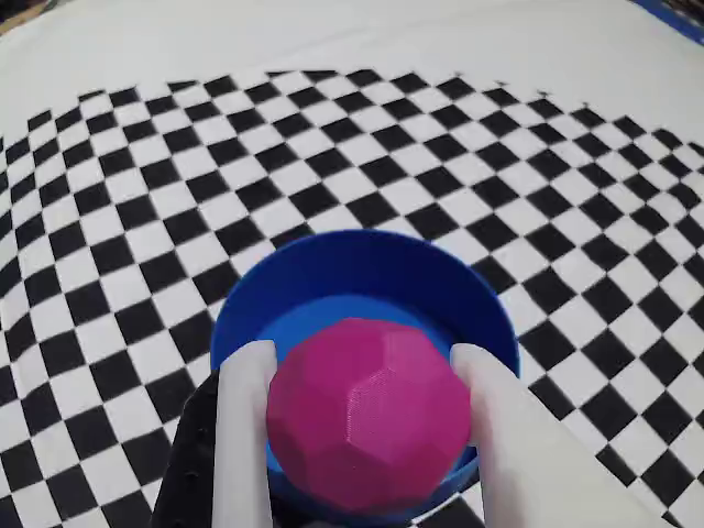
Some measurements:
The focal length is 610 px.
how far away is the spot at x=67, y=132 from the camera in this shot 30.6 cm.
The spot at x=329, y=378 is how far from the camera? 9.4 cm.
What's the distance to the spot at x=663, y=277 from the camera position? 26.8 cm.
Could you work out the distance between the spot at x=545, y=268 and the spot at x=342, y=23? 24.3 cm.
